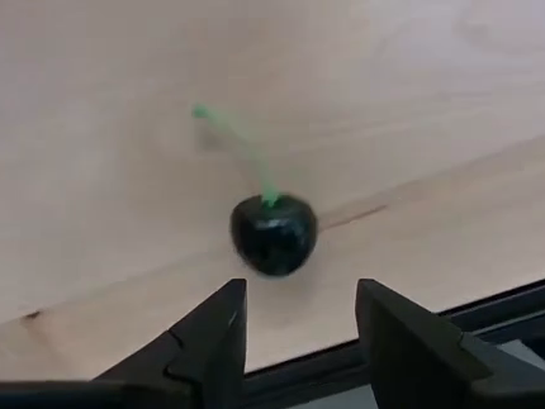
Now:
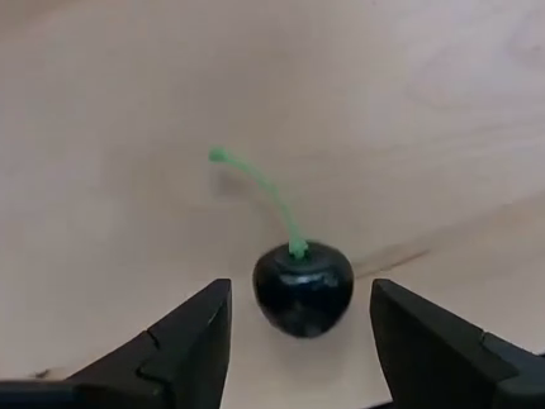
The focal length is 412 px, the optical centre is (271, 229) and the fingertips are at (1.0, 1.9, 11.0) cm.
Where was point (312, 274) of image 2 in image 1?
[280, 219]
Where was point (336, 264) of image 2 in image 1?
[302, 212]
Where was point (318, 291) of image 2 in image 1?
[287, 236]
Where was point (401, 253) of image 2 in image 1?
[361, 207]
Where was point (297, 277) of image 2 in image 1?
[267, 223]
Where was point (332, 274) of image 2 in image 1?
[299, 222]
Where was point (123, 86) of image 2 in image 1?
[113, 44]
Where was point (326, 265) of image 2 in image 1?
[293, 213]
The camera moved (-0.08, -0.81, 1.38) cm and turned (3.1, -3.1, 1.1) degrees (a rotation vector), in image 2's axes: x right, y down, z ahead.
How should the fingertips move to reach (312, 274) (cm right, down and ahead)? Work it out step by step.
Same point in image 1: (280, 219)
Lens distortion: small
With the camera's turn undone = (280, 219) rotated by (-3.1, 3.1, -1.1) degrees = (302, 241)
Parallax in y = 241 − 274 = -33 px
Pixels from centre = 241 − 229 = 12 px
Depth = (focal length × move down − pixels from centre × move ahead) / parallax = (412 × (-0.81) − 12 × 1.38) / (-33) = (-333.72 − 16.56) / (-33) = -350.28 / (-33) = 10.6 cm
Right of the camera = (x − centre x) × depth / focal length = (312 − 271) × 10.6 / 412 = 1.1 cm
Down from the camera = (y − centre y) × depth / focal length = (274 − 229) × 10.6 / 412 = 1.2 cm
Offset = (right, down, depth) − fingertips = (1.1, 1.2, 10.6) − (1.0, 1.9, 11.0) = (0.1, -0.7, -0.4) cm
If I closed now, would that point be between the fingertips? yes
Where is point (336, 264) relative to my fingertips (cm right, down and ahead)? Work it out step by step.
Same point in image 1: (302, 212)
Lens distortion: small
With the camera's turn undone = (302, 212) rotated by (-3.1, 3.1, -1.1) degrees = (324, 233)
Parallax in y = 233 − 264 = -31 px
Pixels from centre = 233 − 229 = 4 px
Depth = (focal length × move down − pixels from centre × move ahead) / parallax = (412 × (-0.81) − 4 × 1.38) / (-31) = (-333.72 − 5.52) / (-31) = -339.24 / (-31) = 10.9 cm
Right of the camera = (x − centre x) × depth / focal length = (336 − 271) × 10.9 / 412 = 1.7 cm
Down from the camera = (y − centre y) × depth / focal length = (264 − 229) × 10.9 / 412 = 0.9 cm
Offset = (right, down, depth) − fingertips = (1.7, 0.9, 10.9) − (1.0, 1.9, 11.0) = (0.7, -1.0, -0.1) cm
If I closed now, would that point be between the fingertips? yes
